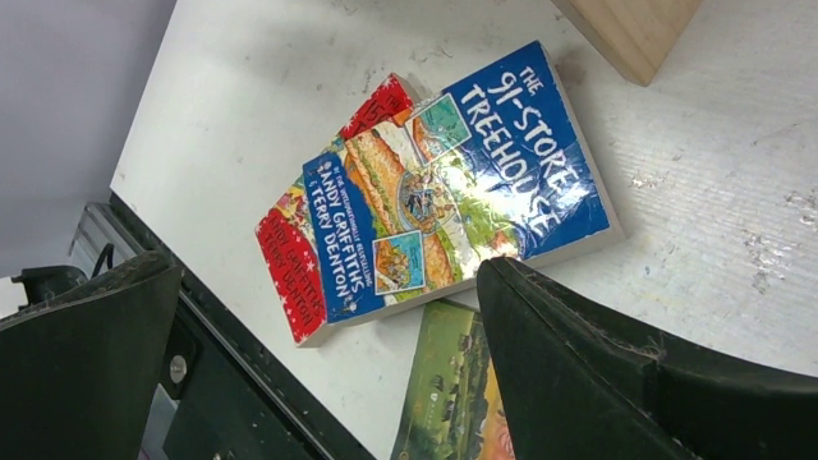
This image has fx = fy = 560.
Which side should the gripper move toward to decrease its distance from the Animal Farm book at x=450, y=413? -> right
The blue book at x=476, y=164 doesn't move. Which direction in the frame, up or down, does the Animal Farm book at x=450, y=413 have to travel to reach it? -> up
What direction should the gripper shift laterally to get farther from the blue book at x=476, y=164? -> left
